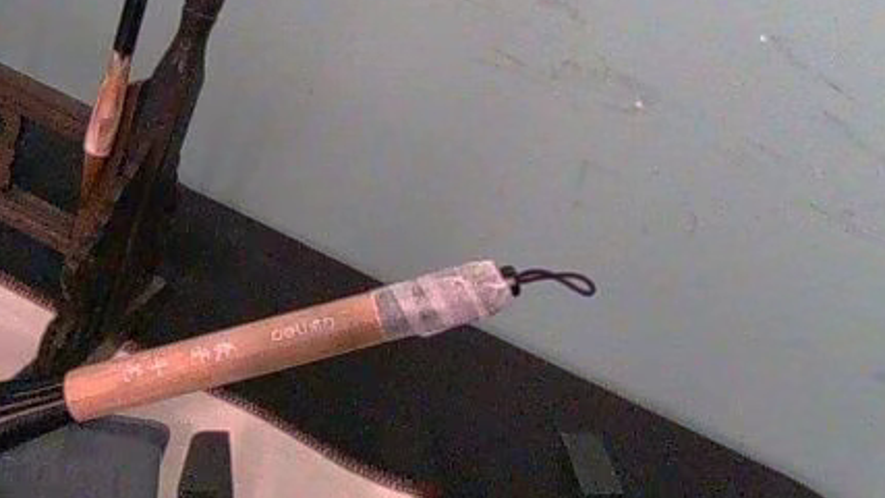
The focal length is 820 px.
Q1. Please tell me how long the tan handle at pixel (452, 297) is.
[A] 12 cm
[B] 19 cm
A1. [A]

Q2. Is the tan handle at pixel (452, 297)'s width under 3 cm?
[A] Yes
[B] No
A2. [A]

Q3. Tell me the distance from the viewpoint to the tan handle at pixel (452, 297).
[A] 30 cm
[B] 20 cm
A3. [B]

